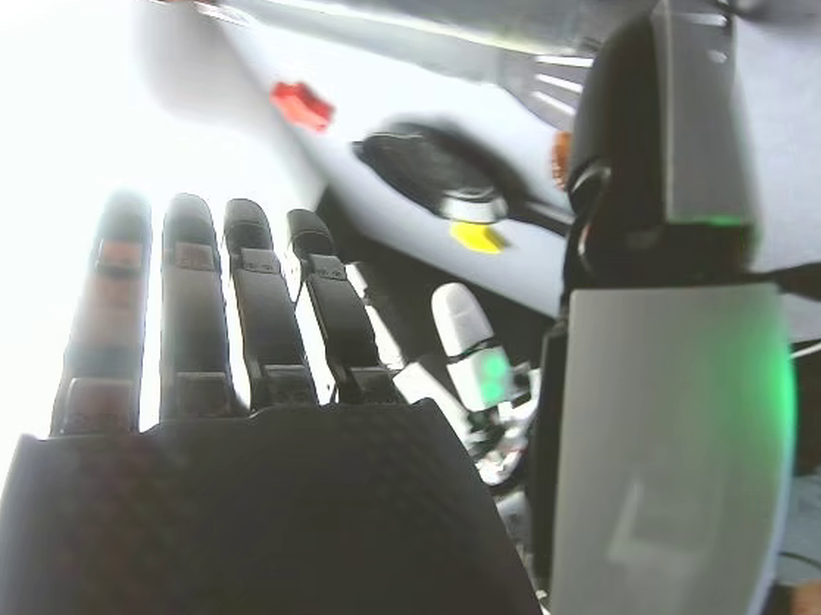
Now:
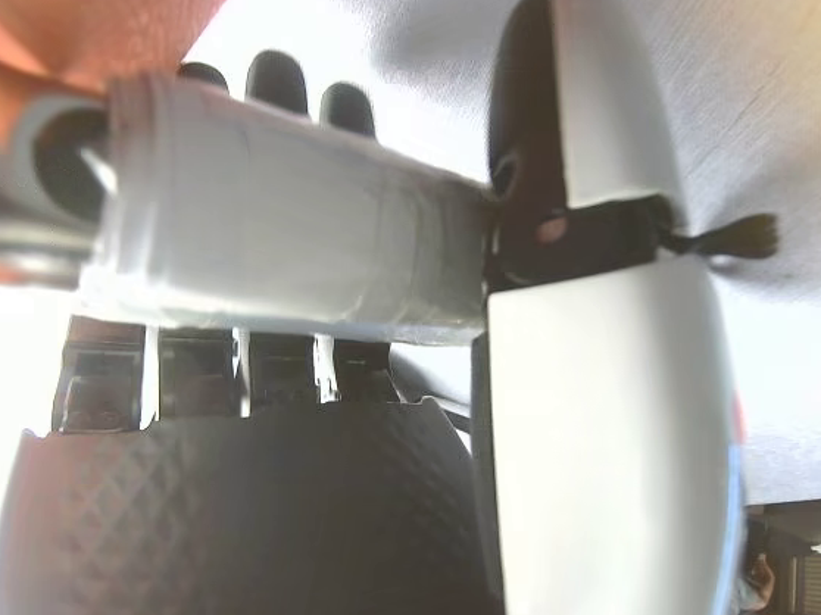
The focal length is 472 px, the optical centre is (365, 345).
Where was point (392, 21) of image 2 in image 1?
out of view
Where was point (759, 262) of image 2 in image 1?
[775, 0]
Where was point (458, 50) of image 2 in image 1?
out of view
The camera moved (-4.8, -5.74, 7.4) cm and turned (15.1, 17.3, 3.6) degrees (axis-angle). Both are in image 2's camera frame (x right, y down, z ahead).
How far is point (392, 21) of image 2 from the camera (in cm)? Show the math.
Same point in image 1: out of view, so can't triangulate
Estimated depth ≈ 12.8 cm
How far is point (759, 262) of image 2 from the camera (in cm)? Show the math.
Same point in image 1: (775, 0)
Lens distortion: too large to triangulate
Estimated depth ≈ 15.5 cm
